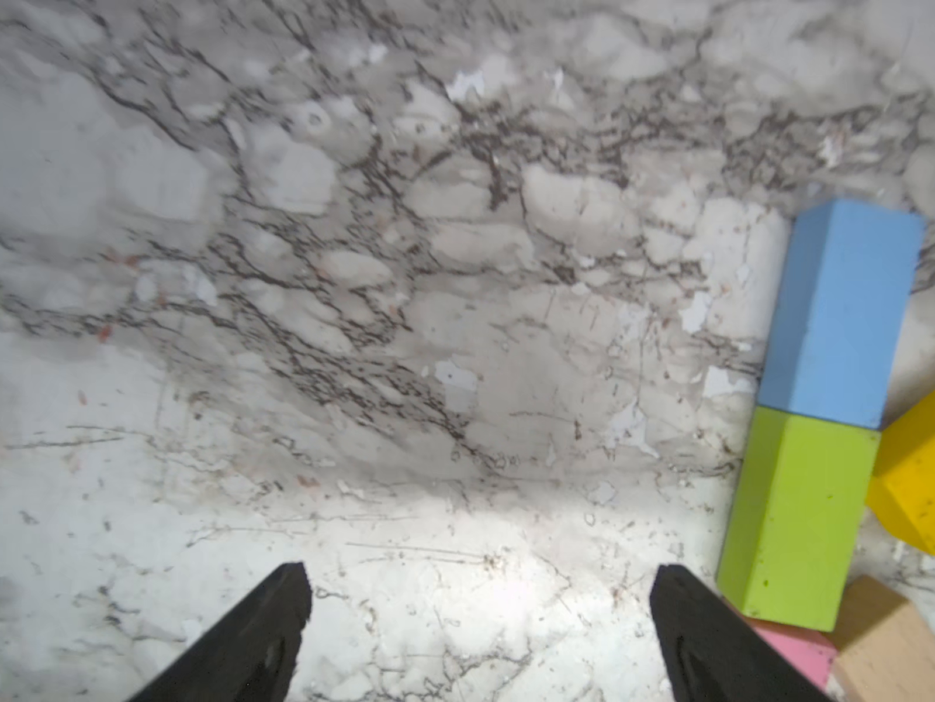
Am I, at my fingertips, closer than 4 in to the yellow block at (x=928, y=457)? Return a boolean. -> False
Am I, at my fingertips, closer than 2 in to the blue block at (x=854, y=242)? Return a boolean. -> False
